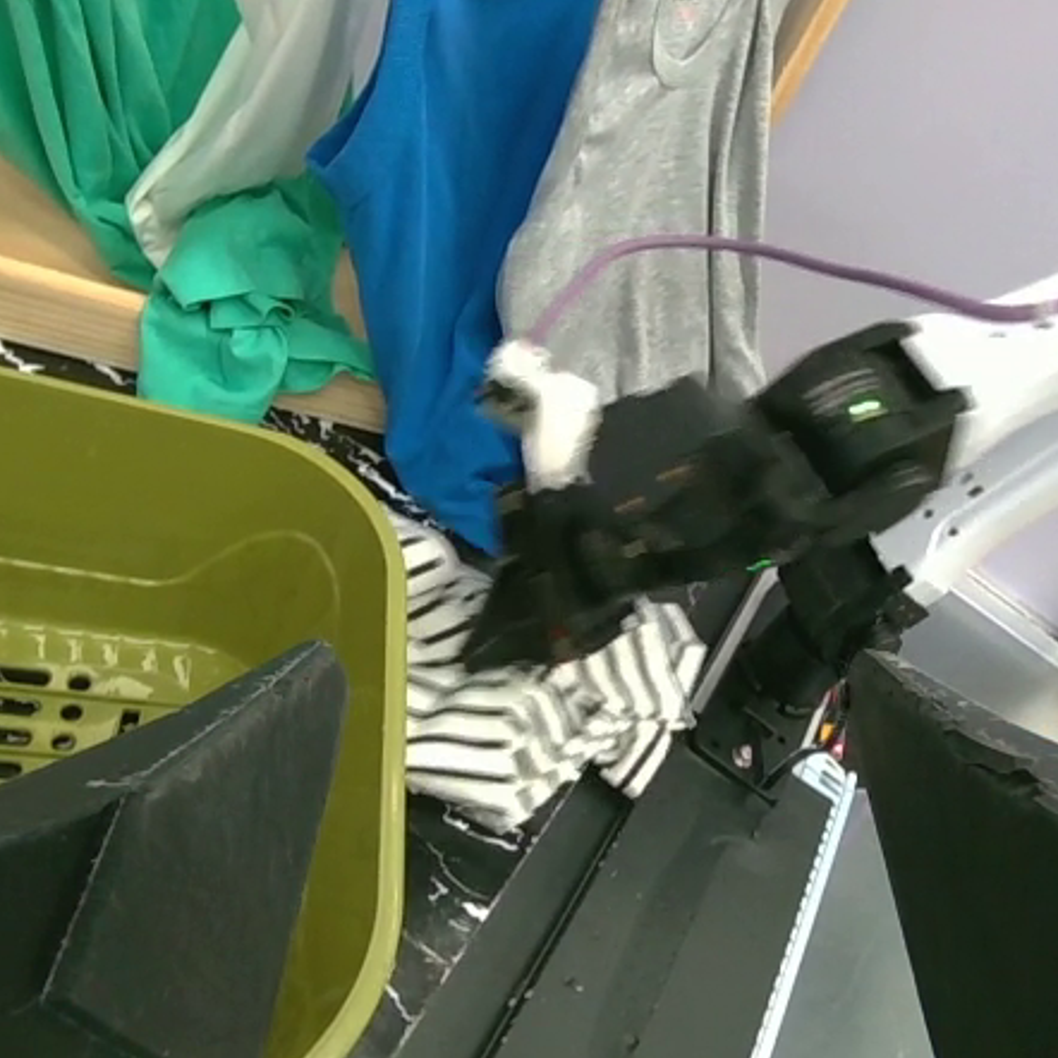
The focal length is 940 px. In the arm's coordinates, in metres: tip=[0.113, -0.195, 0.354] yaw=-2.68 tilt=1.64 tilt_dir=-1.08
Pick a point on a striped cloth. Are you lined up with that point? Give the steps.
Striped cloth: pixel (499, 738)
Where the gripper would land if lowered vertically: (340, 1010)
Offset right in the image ≈ 0.083 m
Offset up in the image ≈ 0.203 m
Image right, in the arm's axes = (cos(yaw), sin(yaw)) = (cos(-2.68), sin(-2.68)) = (-0.895, -0.445)
Image up, in the arm's axes = (-sin(yaw), cos(yaw)) = (0.445, -0.895)
Move = offset right · image right + offset up · image up = 0.083 · (-0.895, -0.445) + 0.203 · (0.445, -0.895) = (0.016, -0.219) m
Target = tip + move = (0.113, -0.195) + (0.016, -0.219) = (0.129, -0.414) m
Length of the move = √(0.016² + (-0.219)²) = 0.220 m
Lined up (within 0.02 m)? 0.220 ≥ 0.02, so no
